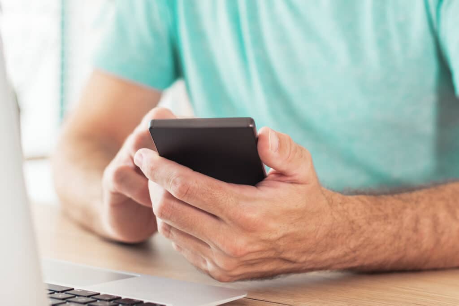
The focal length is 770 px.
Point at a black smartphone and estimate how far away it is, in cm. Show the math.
Position in the image: (211, 147)
Opposite edges: (149, 129), (264, 166)
Apparent span = sqrt((264 - 149)^2 + (166 - 129)^2) = 121 px
True span ≈ 7.4 cm
Distance from the camera = focal length * true span / apparent span = 770 * 7.4 / 121 = 47.1 cm
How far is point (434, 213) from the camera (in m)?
0.62
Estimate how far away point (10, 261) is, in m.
0.37
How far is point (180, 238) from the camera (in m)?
0.53
